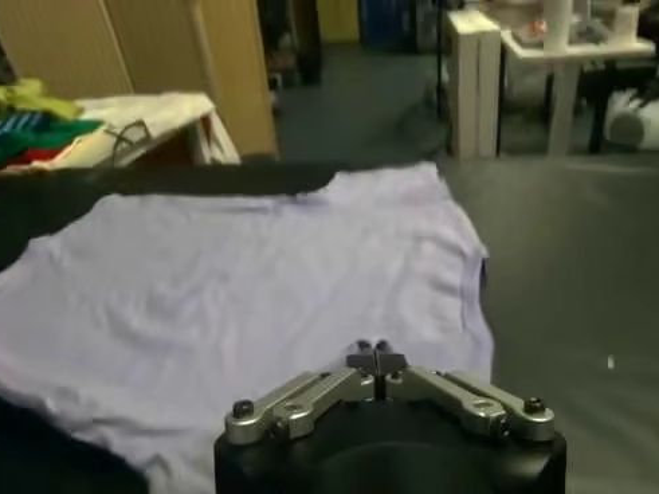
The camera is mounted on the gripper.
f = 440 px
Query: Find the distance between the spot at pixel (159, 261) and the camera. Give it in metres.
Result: Close to 0.510 metres.
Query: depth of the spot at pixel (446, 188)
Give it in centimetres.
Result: 57.5 centimetres or so.
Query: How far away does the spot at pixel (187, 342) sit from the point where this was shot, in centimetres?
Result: The depth is 38.3 centimetres.
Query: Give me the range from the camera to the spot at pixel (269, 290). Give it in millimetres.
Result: It's roughly 433 millimetres from the lens.
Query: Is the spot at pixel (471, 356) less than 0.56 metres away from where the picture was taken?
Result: yes
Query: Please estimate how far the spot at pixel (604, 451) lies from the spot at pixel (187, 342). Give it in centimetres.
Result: Estimated: 31.6 centimetres.
